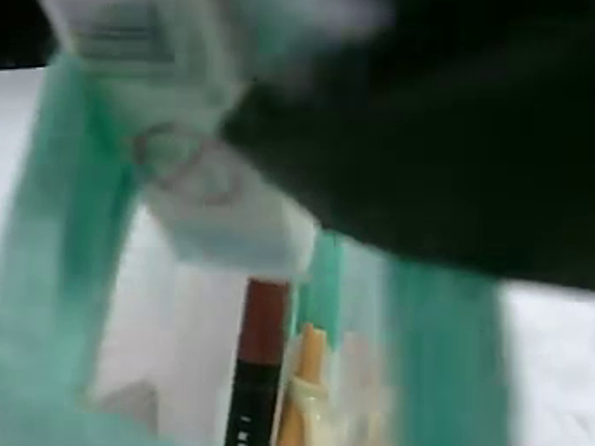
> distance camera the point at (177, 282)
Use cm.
34.2 cm.
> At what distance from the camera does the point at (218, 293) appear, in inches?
13.3 in.
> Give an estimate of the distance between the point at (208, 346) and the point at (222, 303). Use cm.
2.5 cm.
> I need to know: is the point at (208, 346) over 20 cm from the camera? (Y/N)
Y.
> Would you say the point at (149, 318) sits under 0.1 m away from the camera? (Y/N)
N.
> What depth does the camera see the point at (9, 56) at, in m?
0.617 m.
